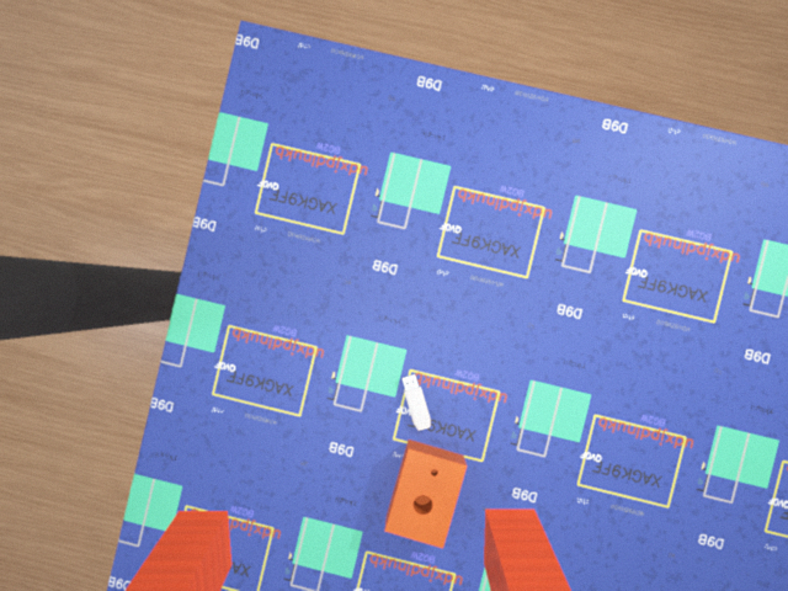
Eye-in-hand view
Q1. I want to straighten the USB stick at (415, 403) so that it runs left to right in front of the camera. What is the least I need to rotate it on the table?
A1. 73°

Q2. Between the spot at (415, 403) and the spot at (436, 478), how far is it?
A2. 7 centimeters

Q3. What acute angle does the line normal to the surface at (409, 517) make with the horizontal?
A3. 89°

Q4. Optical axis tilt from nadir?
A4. 2°

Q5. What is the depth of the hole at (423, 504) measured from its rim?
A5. 2 centimeters

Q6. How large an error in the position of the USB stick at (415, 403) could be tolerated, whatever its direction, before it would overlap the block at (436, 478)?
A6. 1 centimeter

